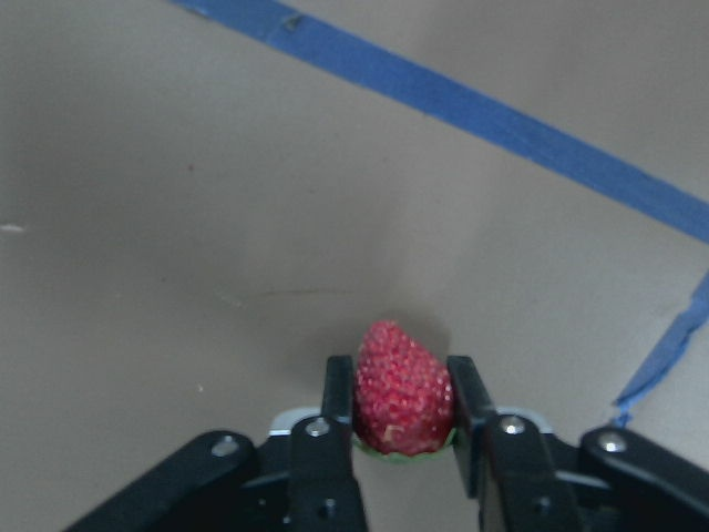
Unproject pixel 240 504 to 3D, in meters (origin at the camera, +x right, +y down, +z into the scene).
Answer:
(-0.024, 0.047, 0.102)

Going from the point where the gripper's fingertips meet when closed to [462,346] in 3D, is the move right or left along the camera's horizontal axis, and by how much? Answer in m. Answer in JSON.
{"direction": "right", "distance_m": 0.018}

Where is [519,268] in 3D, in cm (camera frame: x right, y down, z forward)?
(4.4, 0.1, 14.8)

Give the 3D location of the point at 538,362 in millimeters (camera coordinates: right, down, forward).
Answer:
(54, 30, 160)

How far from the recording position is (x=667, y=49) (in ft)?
0.423

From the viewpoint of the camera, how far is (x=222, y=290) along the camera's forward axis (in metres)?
0.146

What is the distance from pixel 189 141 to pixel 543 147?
0.091 meters

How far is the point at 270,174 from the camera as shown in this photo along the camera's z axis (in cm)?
13.5

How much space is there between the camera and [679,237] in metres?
0.147

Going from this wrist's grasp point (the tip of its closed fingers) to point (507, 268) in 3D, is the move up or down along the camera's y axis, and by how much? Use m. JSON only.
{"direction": "up", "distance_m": 0.037}

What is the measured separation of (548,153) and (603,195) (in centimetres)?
2.0

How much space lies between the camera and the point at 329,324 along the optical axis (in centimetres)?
15.2

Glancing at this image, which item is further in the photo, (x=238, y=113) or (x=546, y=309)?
(x=546, y=309)

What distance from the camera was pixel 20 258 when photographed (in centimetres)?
14.0

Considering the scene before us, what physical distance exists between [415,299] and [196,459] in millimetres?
74

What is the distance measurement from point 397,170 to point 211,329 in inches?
2.77

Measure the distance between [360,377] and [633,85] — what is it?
0.340ft

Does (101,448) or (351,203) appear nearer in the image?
(351,203)

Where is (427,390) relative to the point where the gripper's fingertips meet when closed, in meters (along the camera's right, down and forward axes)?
(0.005, -0.006, -0.024)

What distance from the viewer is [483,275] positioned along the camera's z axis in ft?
0.487

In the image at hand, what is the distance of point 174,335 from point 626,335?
0.135 metres

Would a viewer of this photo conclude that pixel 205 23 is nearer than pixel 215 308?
Yes

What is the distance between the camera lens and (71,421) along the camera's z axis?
160 mm

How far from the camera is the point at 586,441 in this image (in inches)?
4.28

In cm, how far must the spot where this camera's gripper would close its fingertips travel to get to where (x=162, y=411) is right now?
7.4
